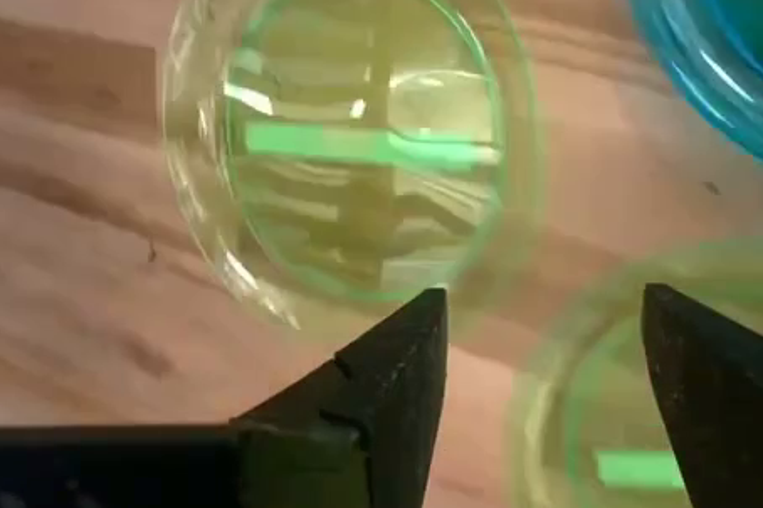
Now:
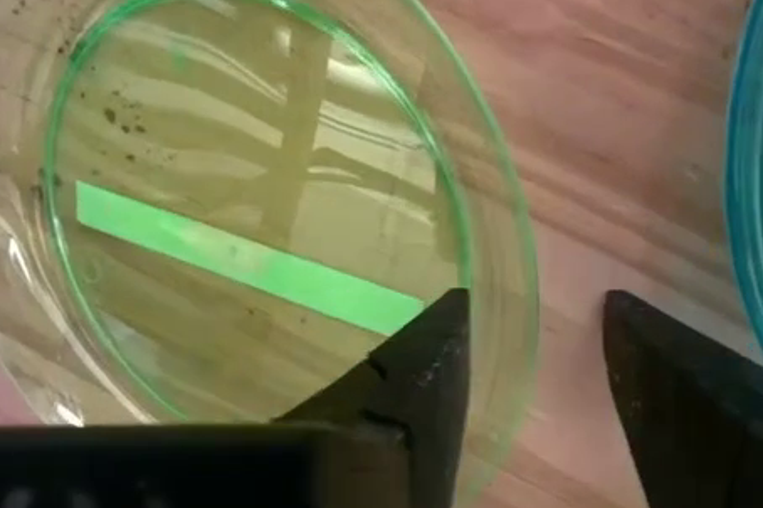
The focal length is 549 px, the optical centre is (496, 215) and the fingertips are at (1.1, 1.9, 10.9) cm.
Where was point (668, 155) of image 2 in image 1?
out of view
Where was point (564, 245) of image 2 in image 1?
[553, 73]
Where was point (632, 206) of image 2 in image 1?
[590, 34]
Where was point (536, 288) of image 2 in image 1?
[537, 112]
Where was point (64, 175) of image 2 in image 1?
[236, 121]
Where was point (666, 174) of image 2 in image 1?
[606, 6]
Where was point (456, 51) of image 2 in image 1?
out of view
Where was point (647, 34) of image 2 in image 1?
out of view
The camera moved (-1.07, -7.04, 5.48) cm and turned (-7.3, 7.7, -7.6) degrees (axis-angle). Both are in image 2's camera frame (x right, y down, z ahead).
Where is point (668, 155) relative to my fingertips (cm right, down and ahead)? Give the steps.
Same point in image 1: out of view, so can't triangulate
Depth ≈ 9.9 cm
Right of the camera = (x − centre x) × depth ÷ focal length = (668 − 496) × 9.9 ÷ 549 = 3.1 cm
Down from the camera = (y − centre y) × depth ÷ focal length = (155 − 215) × 9.9 ÷ 549 = -1.1 cm
From the fingertips = (right, down, depth) − fingertips = (3.1, -1.1, 9.9) − (1.1, 1.9, 10.9) = (2.0, -3.0, -1.0) cm
Would the fingertips close on that exact spot? no
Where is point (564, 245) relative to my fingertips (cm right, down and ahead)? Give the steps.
Same point in image 1: (553, 73)
Lens distortion: small
With the camera's turn undone = (553, 73) rotated by (7.3, -7.7, 7.6) degrees = (504, 1)
Disparity in y = 1 − 245 = -244 px
Pixels from centre = 1 − 215 = -214 px
Depth = (focal length × move down − pixels from centre × move ahead) ÷ disparity = (549 × (-7.04) − (-214) × 5.48) ÷ (-244) = (-3864.96 − (-1172.72)) ÷ (-244) = -2692.24 ÷ (-244) = 11.0 cm
Right of the camera = (x − centre x) × depth ÷ focal length = (564 − 496) × 11.0 ÷ 549 = 1.4 cm
Down from the camera = (y − centre y) × depth ÷ focal length = (245 − 215) × 11.0 ÷ 549 = 0.6 cm
From the fingertips = (right, down, depth) − fingertips = (1.4, 0.6, 11.0) − (1.1, 1.9, 10.9) = (0.3, -1.3, 0.1) cm
Would the fingertips close on that exact spot? maybe
